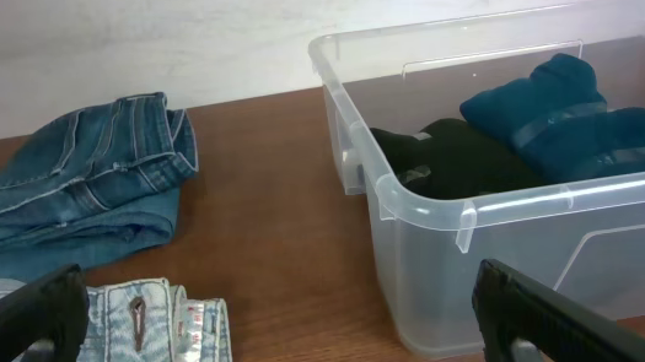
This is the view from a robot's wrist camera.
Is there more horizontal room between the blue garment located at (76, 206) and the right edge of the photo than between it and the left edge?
Yes.
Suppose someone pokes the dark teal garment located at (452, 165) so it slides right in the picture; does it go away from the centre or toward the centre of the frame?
Away from the centre.
